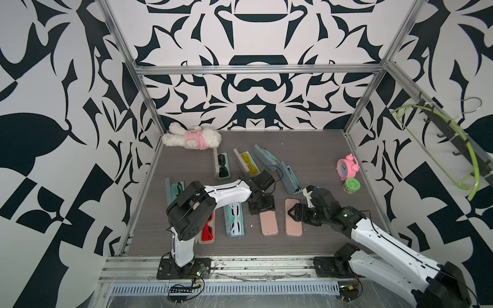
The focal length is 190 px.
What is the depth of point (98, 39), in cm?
76.0
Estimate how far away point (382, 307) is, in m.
0.679
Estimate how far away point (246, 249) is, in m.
0.803
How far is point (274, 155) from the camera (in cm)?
108.5
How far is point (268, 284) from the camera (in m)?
0.724
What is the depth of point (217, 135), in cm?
108.9
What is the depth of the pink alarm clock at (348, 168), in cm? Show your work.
Actual size ≈ 12.5 cm
Edge pixels: (337, 173), (358, 162)
Size in pixels = √((358 - 337)² + (173 - 162)²) = 24 px
Depth = focal length · actual size / size in pixels = 190 · 12.5 / 24 = 99.0 cm
